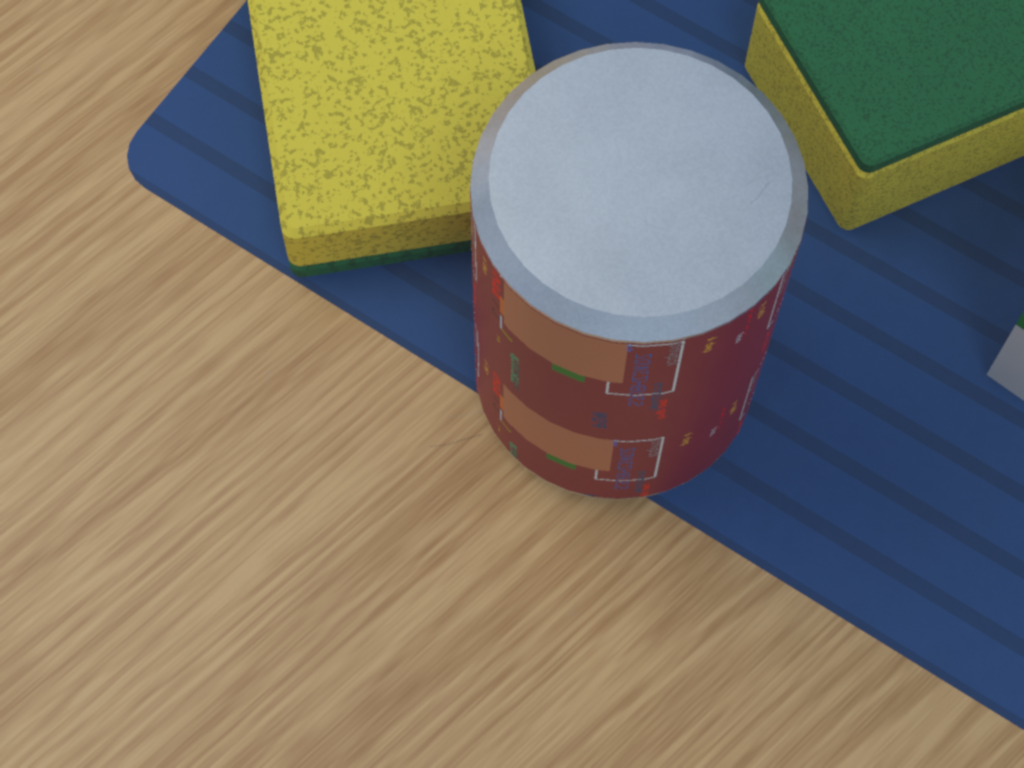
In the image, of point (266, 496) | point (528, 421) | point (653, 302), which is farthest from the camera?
point (266, 496)

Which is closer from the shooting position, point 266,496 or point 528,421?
point 528,421

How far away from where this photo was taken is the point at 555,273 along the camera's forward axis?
0.42 metres

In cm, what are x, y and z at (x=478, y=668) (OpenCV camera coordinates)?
(-0.8, 7.2, 50.5)

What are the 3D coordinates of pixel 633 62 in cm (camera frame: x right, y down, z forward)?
(2.7, -7.2, 44.5)

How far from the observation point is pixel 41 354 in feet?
1.76

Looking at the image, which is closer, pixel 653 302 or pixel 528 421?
pixel 653 302

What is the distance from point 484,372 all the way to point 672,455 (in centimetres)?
5.1

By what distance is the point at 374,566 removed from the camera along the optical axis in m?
0.52

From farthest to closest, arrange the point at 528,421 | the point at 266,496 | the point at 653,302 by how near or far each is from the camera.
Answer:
the point at 266,496, the point at 528,421, the point at 653,302

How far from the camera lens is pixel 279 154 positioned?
530mm

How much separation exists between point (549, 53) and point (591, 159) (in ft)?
0.48

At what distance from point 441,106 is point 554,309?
0.13 metres

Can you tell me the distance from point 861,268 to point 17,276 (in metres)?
0.23

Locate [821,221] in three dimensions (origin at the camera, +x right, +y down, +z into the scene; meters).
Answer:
(0.086, -0.045, 0.553)

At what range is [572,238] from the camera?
0.43 meters

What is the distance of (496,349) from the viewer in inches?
18.52

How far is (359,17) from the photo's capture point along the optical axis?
1.794 ft

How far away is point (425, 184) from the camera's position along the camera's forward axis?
527mm

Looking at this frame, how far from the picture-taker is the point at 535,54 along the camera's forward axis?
1.881 ft

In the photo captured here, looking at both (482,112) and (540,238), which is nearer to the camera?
(540,238)

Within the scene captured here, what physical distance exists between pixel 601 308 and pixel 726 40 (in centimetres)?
18.0
